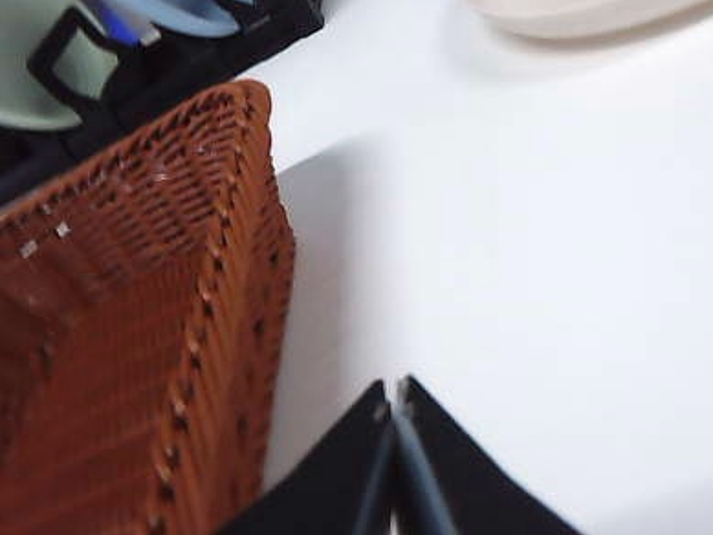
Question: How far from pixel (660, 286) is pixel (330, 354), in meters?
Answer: roughly 0.123 m

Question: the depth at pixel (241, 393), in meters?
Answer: roughly 0.274 m

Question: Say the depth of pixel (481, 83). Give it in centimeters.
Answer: roughly 38.7 cm

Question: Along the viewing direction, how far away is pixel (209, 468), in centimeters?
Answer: roughly 24.0 cm

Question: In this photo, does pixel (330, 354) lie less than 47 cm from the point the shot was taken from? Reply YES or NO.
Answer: YES

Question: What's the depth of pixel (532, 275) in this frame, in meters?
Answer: roughly 0.276 m

